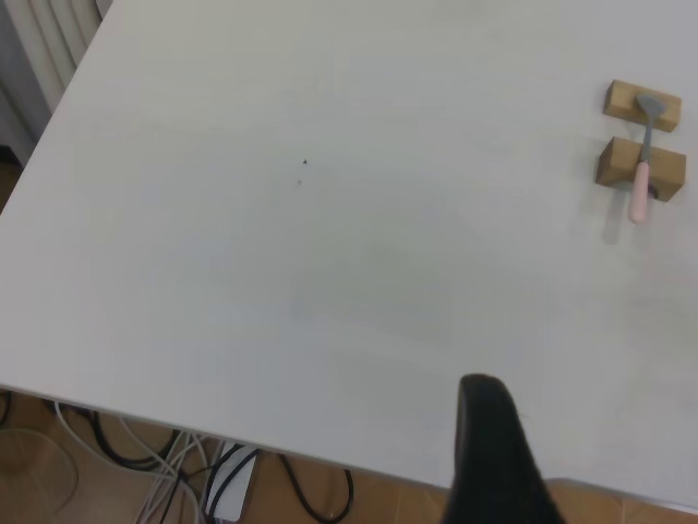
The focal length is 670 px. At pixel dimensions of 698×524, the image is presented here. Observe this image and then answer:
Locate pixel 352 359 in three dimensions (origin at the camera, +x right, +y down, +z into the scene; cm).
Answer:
(-0.3, 6.7, 49.8)

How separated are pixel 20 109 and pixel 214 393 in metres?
0.693

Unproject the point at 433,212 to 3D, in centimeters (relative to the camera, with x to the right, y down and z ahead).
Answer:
(6.5, -4.9, 56.3)

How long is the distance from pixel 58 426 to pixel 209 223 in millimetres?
1020

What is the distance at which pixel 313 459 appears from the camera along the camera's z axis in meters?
0.467

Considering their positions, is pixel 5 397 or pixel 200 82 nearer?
pixel 200 82

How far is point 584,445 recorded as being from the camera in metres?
0.477

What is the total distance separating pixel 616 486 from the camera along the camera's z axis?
0.465 meters

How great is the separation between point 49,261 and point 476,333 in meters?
0.334

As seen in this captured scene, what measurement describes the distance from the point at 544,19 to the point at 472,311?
1.108 ft

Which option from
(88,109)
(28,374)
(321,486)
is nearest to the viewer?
(28,374)

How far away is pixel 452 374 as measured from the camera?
0.497 metres

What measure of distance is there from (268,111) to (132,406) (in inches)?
11.16

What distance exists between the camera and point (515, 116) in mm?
617

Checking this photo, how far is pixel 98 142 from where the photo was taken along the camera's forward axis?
577mm

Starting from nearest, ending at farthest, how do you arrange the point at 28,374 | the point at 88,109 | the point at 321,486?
1. the point at 28,374
2. the point at 88,109
3. the point at 321,486

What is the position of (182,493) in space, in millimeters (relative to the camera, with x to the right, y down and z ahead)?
(-335, 433, 1298)

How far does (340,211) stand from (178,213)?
0.133m

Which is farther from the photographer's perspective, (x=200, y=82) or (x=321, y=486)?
(x=321, y=486)

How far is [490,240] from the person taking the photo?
554 millimetres

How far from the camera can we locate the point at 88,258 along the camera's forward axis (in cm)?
52.6

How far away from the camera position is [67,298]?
0.509 m

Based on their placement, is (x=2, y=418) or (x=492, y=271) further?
(x=2, y=418)
